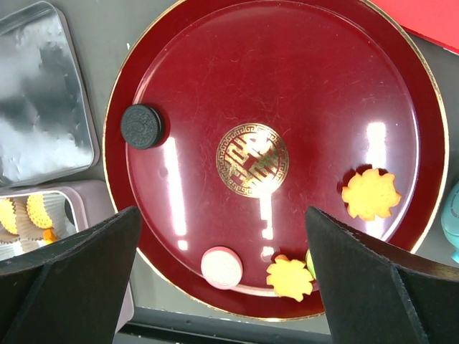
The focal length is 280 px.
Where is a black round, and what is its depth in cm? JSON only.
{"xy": [141, 126], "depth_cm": 27.9}
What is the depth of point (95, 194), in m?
0.302
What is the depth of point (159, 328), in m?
0.350
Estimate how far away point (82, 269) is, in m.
0.088
